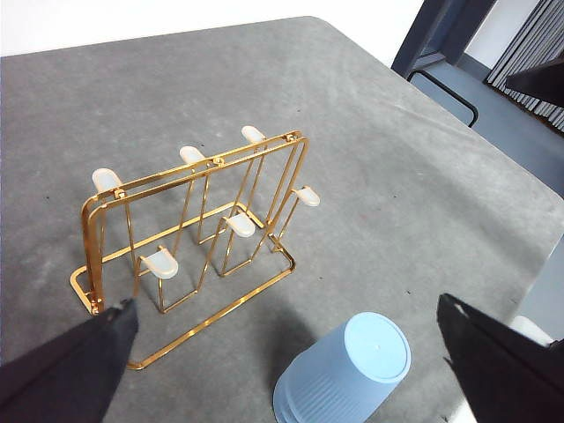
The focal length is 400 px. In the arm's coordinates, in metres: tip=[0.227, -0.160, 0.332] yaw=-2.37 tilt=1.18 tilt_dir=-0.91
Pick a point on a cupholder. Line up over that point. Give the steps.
Cupholder: pixel (189, 229)
Going straight down, the gripper lands: below the image
Error right in the image ≈ -0.061 m
Error up in the image ≈ 0.289 m
Image right, in the arm's axes = (cos(yaw), sin(yaw)) = (cos(-2.37), sin(-2.37)) = (-0.717, -0.697)
Image up, in the arm's axes = (-sin(yaw), cos(yaw)) = (0.697, -0.717)
Move = error right · image right + error up · image up = -0.061 · (-0.717, -0.697) + 0.289 · (0.697, -0.717) = (0.245, -0.165) m
Target = tip + move = (0.227, -0.160) + (0.245, -0.165) = (0.472, -0.325) m
Length of the move = √(0.245² + (-0.165)²) = 0.295 m
Already lined up (within 0.02 m)? 0.295 ≥ 0.02, so no
